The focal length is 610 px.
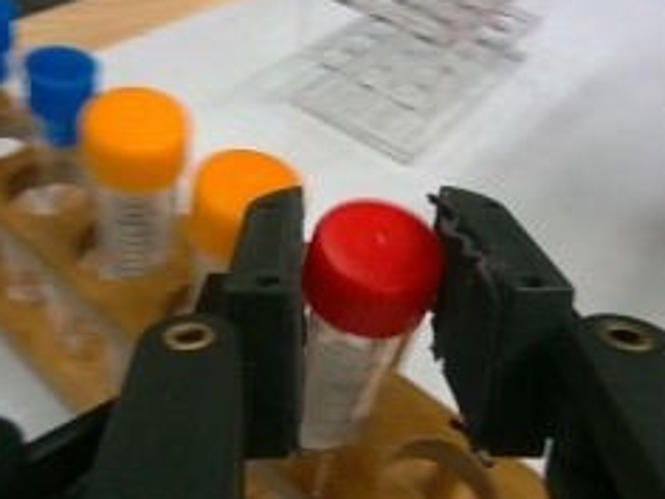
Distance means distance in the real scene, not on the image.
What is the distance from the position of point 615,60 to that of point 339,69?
8.09 inches

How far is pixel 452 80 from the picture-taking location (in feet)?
1.244

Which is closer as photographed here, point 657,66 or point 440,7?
point 440,7

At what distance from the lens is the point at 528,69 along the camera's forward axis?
40.8cm

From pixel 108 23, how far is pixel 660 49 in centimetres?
40.2

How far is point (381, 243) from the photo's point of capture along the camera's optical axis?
88 millimetres

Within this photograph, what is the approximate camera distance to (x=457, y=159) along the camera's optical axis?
33.1cm

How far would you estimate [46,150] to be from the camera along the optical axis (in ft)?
0.469

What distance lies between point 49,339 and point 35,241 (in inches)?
2.91

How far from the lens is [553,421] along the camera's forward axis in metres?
0.065

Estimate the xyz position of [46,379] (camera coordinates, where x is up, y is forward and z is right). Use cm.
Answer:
(-4.3, 20.1, -9.5)

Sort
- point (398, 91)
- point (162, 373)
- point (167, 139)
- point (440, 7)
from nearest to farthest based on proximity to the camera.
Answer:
point (162, 373)
point (167, 139)
point (440, 7)
point (398, 91)

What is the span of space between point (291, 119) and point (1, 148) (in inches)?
7.36

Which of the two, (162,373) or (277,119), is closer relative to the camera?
(162,373)

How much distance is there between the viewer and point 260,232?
0.285ft

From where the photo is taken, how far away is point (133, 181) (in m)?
0.119

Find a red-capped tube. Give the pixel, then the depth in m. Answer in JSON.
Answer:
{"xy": [370, 269], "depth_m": 0.086}

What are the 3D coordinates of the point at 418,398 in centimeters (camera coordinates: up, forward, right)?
(-3.1, 13.1, 1.8)
